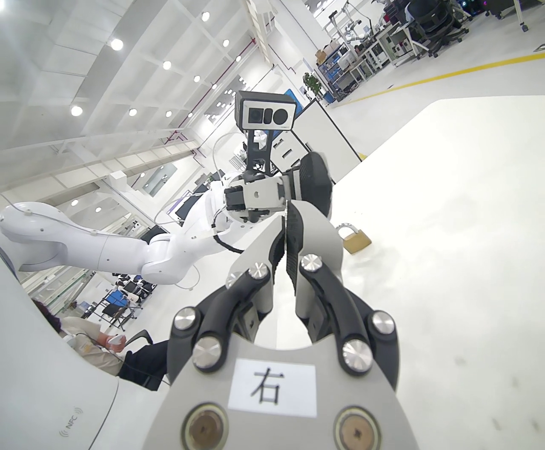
Which is closer: the tabletop at pixel <447, 213>, the spot at <359, 36>? The tabletop at pixel <447, 213>.
camera to the spot at <461, 227> distance pls 25.1 centimetres.
Tell me the distance from the viewpoint to the spot at <74, 100>. 322.7 centimetres.
The tabletop at pixel <447, 213> and the spot at <468, 391>: distance? 21.9 centimetres.
